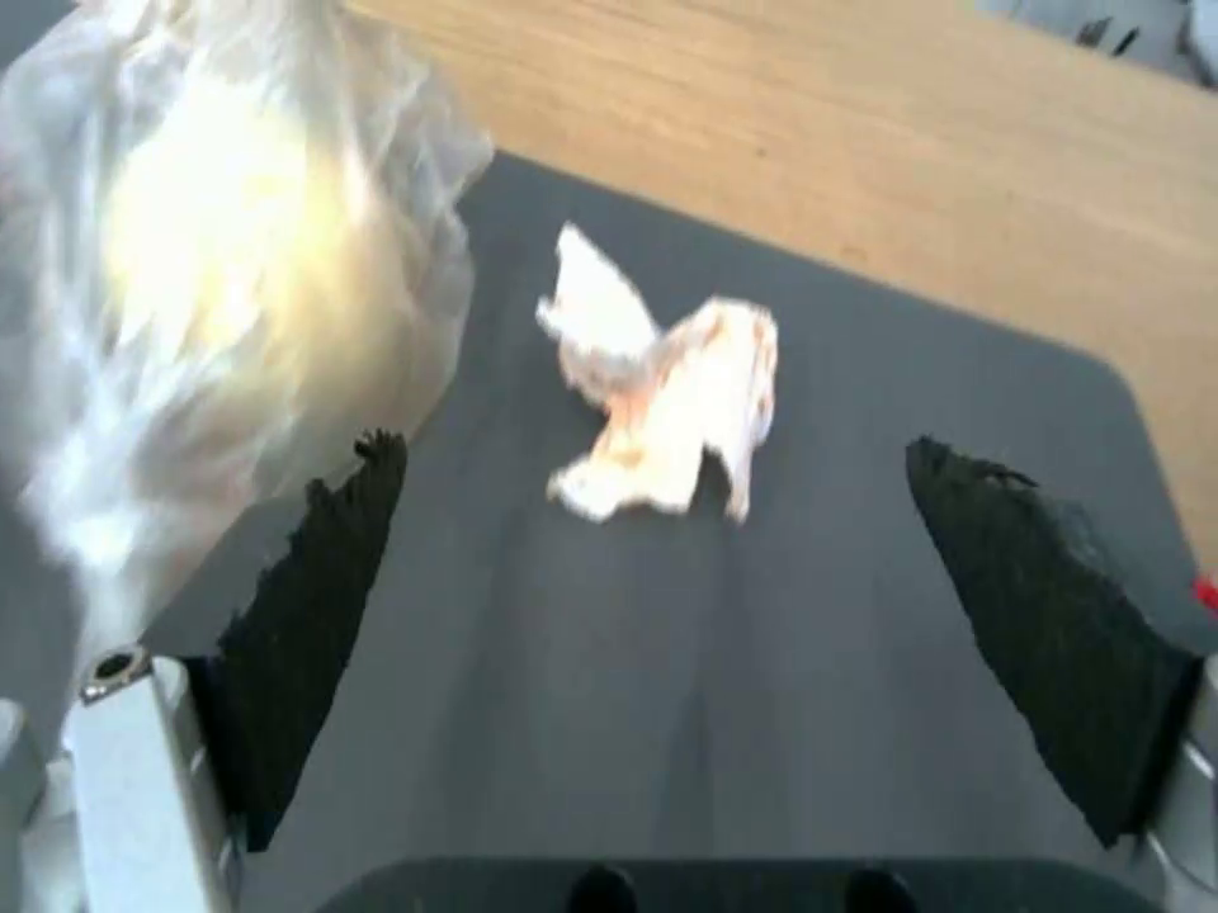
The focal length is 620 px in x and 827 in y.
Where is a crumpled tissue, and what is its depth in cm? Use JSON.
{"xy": [666, 386], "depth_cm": 18.0}
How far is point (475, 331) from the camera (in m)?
0.193
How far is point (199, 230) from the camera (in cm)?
12.1
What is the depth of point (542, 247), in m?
0.216
